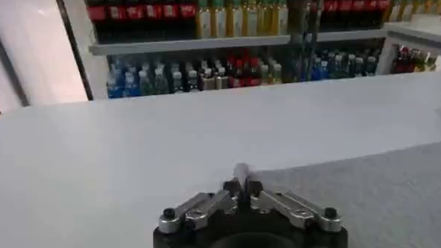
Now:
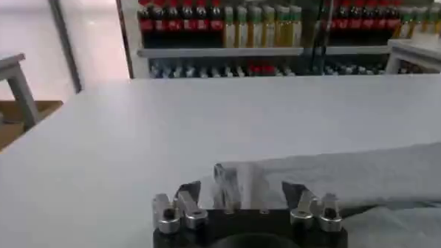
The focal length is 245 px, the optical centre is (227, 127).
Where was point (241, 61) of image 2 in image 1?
[219, 52]
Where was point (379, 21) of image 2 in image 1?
[370, 1]
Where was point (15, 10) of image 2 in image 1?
out of view
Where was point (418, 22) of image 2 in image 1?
[409, 2]
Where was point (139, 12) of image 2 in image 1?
out of view
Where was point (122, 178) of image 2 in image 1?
out of view
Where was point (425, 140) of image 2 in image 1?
out of view
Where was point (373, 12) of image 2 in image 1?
out of view
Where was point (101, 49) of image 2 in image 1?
[45, 45]
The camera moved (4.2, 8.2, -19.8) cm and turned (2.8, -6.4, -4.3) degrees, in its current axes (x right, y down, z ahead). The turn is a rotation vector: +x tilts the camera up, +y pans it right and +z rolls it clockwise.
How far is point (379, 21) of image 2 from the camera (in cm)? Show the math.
Same point in image 1: (370, 1)
Lens distortion: small
Corrected for the turn = (370, 1) rotated by (-2.8, 6.4, 4.3) degrees = (415, 19)
Disparity in x = 415 - 379 = 36 px
Pixels from centre = 415 - 227 = 188 px
Depth = (focal length * move right - pixels from centre * move ahead) / disparity = (245 * 4.2 - 188 * (-19.8)) / 36 = (1029 - (-3722.4)) / 36 = 4751.4 / 36 = 132.0 cm
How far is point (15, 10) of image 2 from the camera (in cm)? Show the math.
Same point in image 1: out of view, so can't triangulate
Estimated depth: about 169.0 cm
